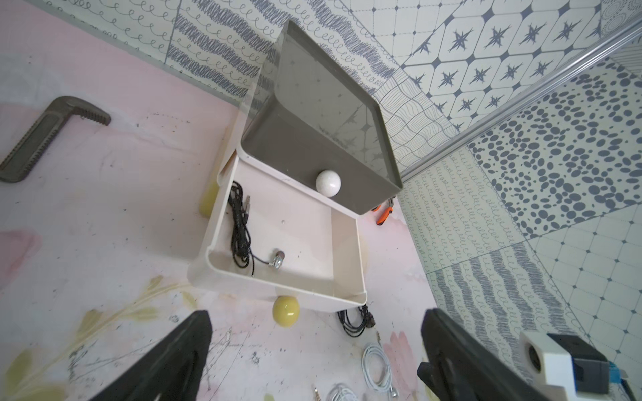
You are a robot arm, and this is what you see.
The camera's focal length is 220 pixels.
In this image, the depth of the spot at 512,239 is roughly 24.3 in.
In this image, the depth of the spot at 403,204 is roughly 35.3 in.
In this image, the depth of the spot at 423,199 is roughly 32.9 in.
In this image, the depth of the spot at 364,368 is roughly 15.4 in.
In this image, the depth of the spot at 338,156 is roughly 9.5 in.
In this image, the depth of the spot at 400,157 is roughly 31.9 in.
